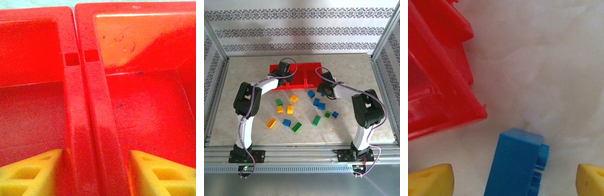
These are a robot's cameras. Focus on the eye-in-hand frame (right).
**How far does the blue lego seen at column 513, row 178 lie from the point of view of this shot in mm?**
90 mm

**What lateral offset separates the blue lego seen at column 513, row 178 from the gripper's fingertips in mm?**
Left by 1 mm

